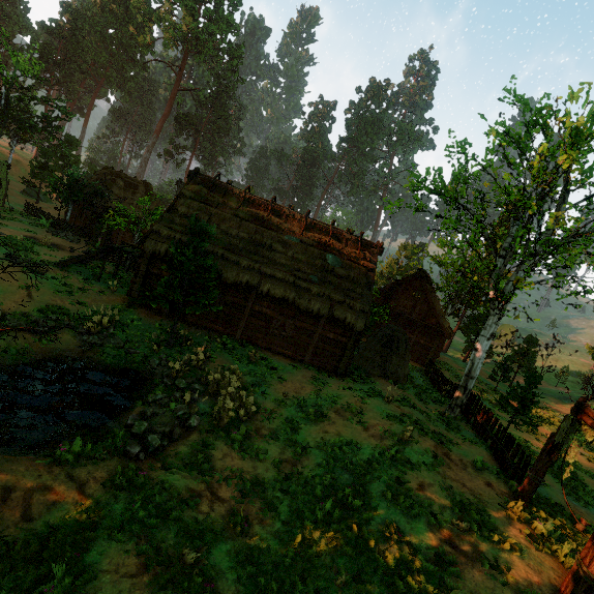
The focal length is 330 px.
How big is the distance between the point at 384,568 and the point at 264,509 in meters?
3.20

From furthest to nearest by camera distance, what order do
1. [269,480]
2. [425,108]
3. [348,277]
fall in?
[425,108], [348,277], [269,480]

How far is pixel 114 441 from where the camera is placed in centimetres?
937

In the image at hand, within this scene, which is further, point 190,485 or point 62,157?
point 62,157

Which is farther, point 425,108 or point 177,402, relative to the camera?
point 425,108

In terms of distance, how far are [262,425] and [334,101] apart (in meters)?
77.0

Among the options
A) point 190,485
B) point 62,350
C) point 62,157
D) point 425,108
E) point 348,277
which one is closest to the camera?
point 190,485

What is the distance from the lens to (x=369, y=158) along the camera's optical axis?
7177cm

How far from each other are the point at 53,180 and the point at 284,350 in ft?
80.5

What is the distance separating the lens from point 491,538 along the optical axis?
799 cm

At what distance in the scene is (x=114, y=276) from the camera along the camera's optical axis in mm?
20376

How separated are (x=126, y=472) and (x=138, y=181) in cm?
3065

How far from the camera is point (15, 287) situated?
601 inches

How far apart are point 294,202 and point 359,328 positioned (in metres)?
62.1

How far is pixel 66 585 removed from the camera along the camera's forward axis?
18.0 ft

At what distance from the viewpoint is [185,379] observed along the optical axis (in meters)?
14.0

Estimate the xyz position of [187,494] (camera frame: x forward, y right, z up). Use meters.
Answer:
(8.39, -2.78, -5.03)

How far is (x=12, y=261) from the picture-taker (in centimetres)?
1710

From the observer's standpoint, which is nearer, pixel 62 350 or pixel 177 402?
pixel 177 402

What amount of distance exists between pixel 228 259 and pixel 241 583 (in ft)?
45.2

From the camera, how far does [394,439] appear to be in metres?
11.5

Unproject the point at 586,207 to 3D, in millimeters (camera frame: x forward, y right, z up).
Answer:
(15366, 13637, 4214)

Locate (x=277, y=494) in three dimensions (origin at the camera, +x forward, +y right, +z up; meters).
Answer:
(9.22, -0.53, -5.56)
